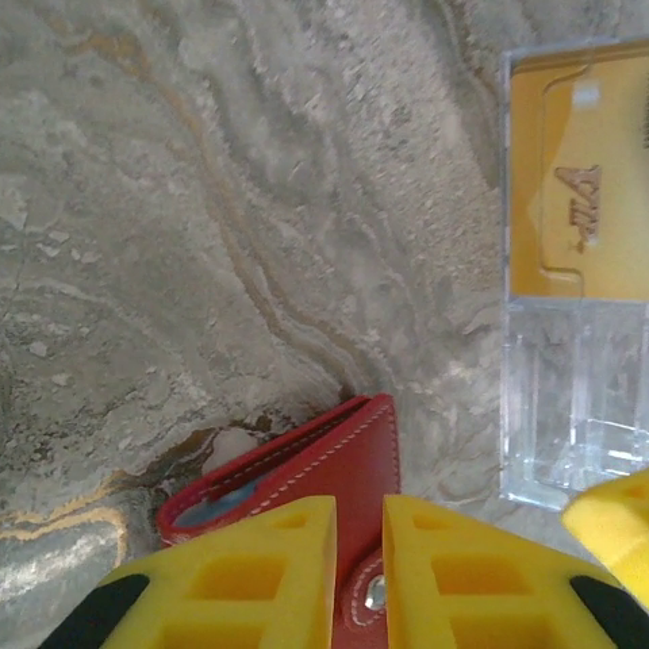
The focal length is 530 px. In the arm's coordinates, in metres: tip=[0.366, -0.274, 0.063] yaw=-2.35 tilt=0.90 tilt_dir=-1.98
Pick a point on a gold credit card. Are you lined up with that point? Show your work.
Gold credit card: at (595, 111)
Spot straight below the gripper: (209, 457)
Error right in the image: about 0.141 m
Error up in the image: about 0.094 m
Image right, in the arm's axes = (cos(yaw), sin(yaw)) = (cos(-2.35), sin(-2.35)) = (-0.703, -0.711)
Image up, in the arm's axes = (-sin(yaw), cos(yaw)) = (0.711, -0.703)
Move = error right * image right + error up * image up = 0.141 * (-0.703, -0.711) + 0.094 * (0.711, -0.703) = (-0.032, -0.166) m
New position = tip + move = (0.366, -0.274) + (-0.032, -0.166) = (0.334, -0.440) m
Length of the move = sqrt((-0.032)^2 + (-0.166)^2) = 0.169 m
Lined up (within 0.02 m)? 0.169 >= 0.02, so no
